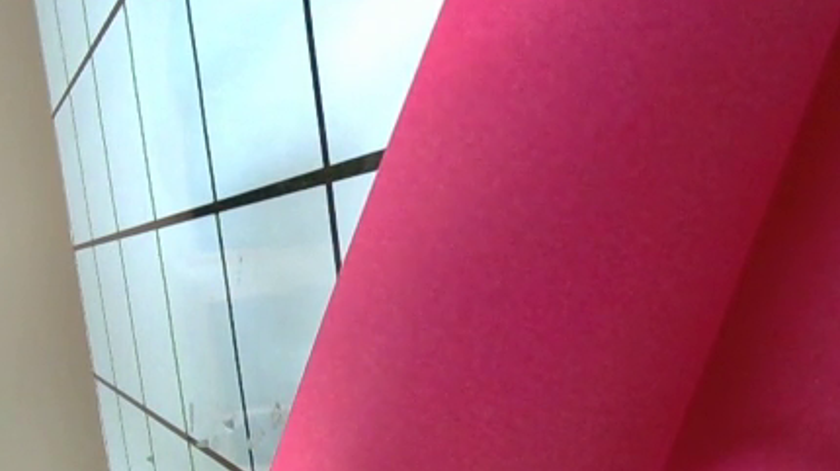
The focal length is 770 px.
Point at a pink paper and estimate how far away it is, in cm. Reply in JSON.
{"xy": [639, 20], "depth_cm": 7.2}
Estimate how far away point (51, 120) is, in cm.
61.6
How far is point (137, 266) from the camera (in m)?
0.401
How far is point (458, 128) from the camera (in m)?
0.080
